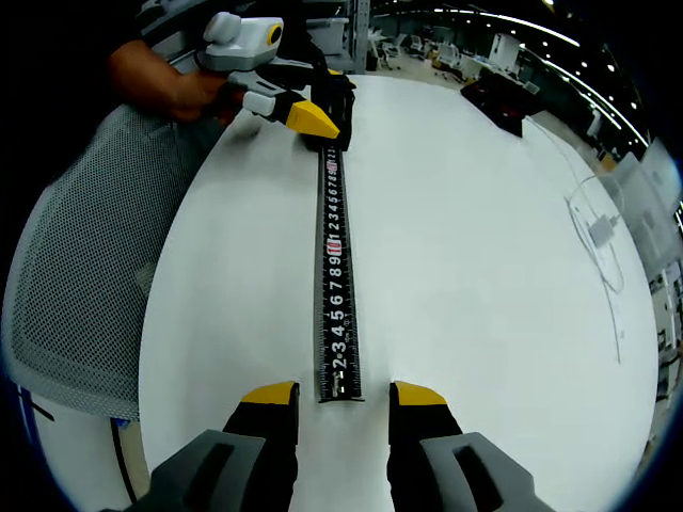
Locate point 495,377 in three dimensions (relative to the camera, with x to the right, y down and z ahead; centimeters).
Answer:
(11.3, 7.9, 12.7)

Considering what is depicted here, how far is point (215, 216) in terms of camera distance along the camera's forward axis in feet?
0.614

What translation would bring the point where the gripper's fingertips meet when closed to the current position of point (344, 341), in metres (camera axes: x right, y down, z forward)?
(-0.004, -0.020, 0.002)

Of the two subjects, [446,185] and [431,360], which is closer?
[431,360]

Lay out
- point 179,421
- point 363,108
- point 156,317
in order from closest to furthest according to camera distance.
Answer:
point 179,421
point 156,317
point 363,108

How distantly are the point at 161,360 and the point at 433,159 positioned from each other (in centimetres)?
33.6

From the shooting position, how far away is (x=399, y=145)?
0.769 ft

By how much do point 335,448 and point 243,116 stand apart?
44.3 centimetres

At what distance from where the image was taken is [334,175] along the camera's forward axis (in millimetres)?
193

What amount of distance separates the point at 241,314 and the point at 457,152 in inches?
11.81

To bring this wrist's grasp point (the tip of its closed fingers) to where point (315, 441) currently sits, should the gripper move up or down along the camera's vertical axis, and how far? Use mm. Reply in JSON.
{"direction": "down", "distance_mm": 45}

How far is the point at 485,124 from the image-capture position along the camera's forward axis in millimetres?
291

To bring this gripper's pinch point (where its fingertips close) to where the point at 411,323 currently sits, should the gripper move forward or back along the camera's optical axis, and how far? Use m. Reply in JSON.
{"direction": "forward", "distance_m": 0.021}

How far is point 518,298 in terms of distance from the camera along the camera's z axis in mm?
154

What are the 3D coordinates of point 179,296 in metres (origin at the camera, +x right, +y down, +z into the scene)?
(-0.137, 0.021, 0.152)

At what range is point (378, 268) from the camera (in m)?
0.164

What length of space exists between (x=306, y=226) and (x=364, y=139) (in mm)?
146

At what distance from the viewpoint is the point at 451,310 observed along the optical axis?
0.150 m

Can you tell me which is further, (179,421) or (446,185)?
(446,185)

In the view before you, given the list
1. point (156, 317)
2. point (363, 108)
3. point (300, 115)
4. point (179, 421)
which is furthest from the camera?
point (363, 108)

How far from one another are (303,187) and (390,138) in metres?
0.134

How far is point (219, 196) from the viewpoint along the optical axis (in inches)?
7.84

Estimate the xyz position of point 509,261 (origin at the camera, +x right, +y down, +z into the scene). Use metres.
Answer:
(0.153, -0.008, 0.169)

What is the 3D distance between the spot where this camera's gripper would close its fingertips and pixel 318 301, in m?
0.050

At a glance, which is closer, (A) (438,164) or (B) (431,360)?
(B) (431,360)

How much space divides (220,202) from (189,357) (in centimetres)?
14.9

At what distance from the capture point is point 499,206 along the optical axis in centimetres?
19.8
